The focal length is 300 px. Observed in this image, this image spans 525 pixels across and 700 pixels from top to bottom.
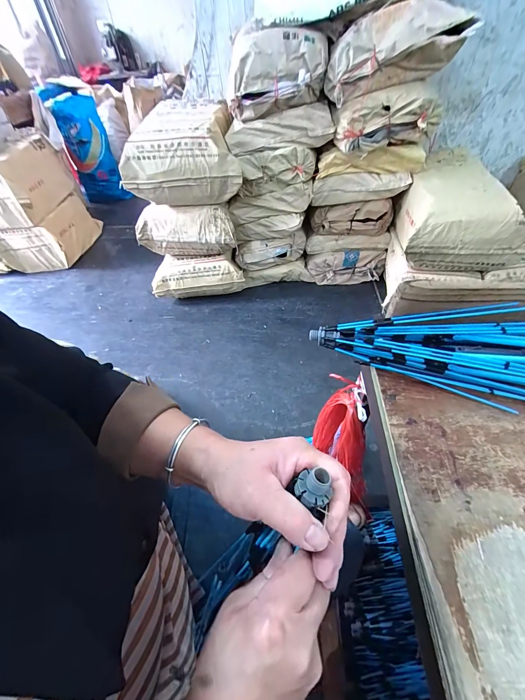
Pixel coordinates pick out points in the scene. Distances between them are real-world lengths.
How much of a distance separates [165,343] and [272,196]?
95.6cm

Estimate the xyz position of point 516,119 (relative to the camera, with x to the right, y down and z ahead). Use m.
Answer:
(1.378, -1.250, 1.607)

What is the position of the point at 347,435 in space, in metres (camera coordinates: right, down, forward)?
(0.139, 0.140, 0.485)

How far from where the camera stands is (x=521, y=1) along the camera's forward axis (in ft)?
4.223

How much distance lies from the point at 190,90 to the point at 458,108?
1565 millimetres

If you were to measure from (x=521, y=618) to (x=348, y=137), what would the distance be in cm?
152.5

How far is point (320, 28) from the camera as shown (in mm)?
1187

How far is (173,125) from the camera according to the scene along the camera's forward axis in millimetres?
1483

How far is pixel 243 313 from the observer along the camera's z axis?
1.710 meters

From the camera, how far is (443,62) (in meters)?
1.134

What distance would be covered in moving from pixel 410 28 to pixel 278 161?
616mm

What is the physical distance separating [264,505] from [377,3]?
1677mm

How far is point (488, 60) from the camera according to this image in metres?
1.391

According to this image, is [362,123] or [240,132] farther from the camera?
[240,132]

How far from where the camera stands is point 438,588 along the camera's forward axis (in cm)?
22.3

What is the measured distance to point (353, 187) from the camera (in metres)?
1.487

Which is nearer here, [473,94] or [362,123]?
[362,123]

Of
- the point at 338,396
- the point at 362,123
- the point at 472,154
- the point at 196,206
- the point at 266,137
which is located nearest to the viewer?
the point at 338,396

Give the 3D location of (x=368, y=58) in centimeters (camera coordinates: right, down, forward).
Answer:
(40.0, -110.4, 112.2)

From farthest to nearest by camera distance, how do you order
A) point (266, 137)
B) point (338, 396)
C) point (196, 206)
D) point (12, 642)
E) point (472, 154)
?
point (472, 154), point (196, 206), point (266, 137), point (338, 396), point (12, 642)

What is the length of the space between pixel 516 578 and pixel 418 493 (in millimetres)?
80

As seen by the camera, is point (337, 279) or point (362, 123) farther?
point (337, 279)

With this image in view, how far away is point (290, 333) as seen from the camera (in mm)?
1575
